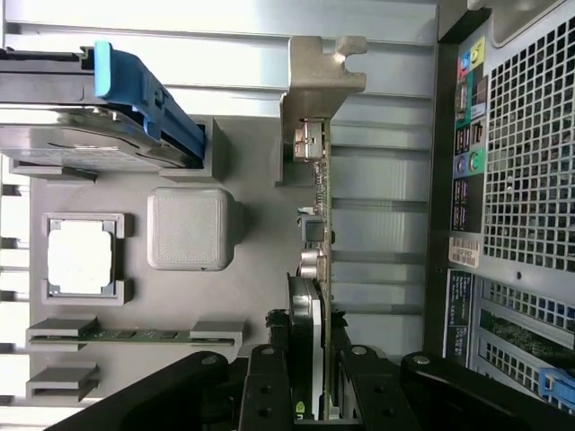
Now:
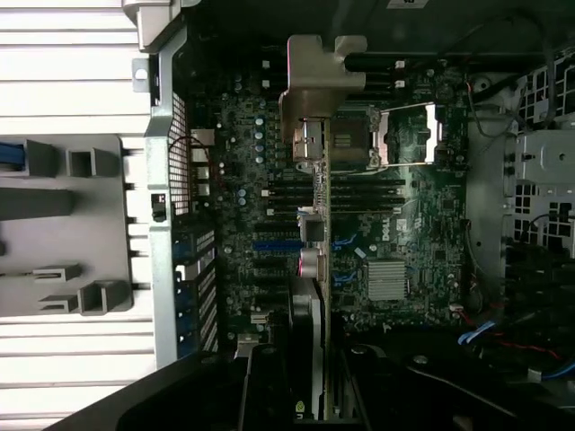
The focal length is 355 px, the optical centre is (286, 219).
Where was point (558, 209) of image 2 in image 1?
out of view
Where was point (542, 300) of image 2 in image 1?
out of view
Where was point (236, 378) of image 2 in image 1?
on the gripper
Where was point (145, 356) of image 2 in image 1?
out of view
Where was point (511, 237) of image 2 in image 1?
out of view
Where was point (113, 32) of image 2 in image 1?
out of view
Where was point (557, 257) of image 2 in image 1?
out of view
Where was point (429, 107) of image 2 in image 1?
out of view
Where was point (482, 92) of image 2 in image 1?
out of view
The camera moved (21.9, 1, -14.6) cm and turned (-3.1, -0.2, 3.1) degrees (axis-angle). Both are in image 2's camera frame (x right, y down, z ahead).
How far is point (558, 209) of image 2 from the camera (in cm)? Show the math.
In image 1: out of view, so can't triangulate
Depth by eye ~ 34.6 cm
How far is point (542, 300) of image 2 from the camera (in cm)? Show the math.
In image 1: out of view, so can't triangulate
Depth by eye ~ 33.3 cm
